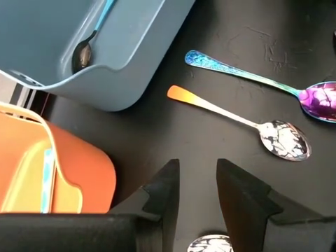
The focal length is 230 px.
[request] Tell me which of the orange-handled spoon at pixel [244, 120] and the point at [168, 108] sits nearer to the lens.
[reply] the orange-handled spoon at pixel [244, 120]
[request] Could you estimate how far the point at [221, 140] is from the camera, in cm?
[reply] 25.0cm
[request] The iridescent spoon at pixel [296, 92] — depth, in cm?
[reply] 23.3cm
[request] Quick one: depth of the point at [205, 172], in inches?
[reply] 9.7in
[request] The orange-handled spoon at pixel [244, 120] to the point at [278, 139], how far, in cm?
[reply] 3.8cm
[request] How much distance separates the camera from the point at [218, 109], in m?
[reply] 0.251m
